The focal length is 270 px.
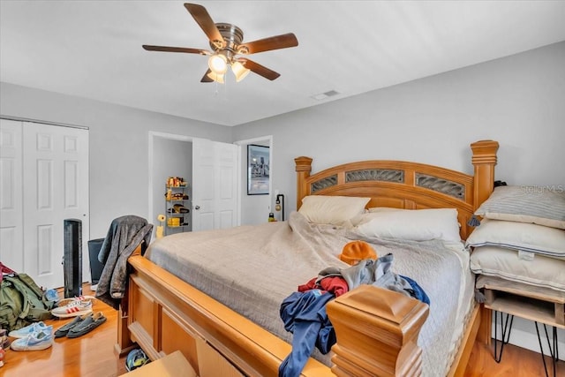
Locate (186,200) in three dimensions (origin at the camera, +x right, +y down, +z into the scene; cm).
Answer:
(-184, 24, 529)

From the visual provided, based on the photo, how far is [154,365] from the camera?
129 cm

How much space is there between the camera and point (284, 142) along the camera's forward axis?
4.16m

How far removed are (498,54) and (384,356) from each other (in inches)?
106

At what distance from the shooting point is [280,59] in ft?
7.87

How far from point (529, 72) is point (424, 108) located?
2.58 feet

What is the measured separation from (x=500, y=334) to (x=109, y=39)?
386cm

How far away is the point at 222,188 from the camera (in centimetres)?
471

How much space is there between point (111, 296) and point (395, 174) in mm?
2730

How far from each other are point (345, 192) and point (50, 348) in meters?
3.04

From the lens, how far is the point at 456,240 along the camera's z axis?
2066 millimetres

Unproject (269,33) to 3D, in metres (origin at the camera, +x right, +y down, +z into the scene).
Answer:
(-0.09, -1.12, 1.99)

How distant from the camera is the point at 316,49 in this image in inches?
86.5

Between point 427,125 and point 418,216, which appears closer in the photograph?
point 418,216

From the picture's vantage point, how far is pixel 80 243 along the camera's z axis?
308 cm

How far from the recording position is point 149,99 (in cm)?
350

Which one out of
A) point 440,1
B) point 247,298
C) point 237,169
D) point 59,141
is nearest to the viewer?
point 247,298

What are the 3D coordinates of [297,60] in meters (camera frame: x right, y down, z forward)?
(0.14, -1.12, 2.40)

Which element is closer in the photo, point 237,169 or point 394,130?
point 394,130

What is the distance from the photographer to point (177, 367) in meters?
1.32

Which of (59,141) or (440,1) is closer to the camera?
(440,1)

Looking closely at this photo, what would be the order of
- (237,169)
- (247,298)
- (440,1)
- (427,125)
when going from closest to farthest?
(247,298) → (440,1) → (427,125) → (237,169)

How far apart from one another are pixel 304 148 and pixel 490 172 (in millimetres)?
2198
